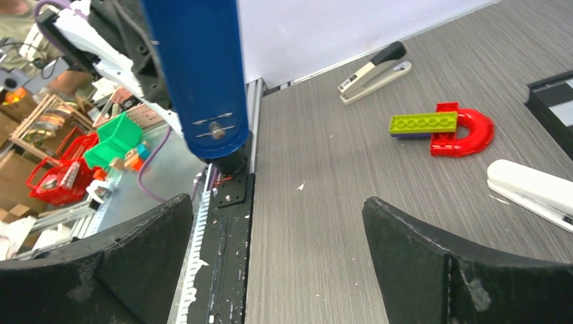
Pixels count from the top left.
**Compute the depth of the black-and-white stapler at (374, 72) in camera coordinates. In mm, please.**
Close to 570 millimeters.

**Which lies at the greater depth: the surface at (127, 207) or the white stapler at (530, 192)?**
the surface at (127, 207)

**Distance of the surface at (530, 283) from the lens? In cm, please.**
5.0 centimeters.

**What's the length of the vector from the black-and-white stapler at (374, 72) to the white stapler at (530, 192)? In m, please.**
It's about 0.339 meters.

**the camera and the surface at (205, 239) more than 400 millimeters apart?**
Yes.

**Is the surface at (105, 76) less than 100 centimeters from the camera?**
Yes.

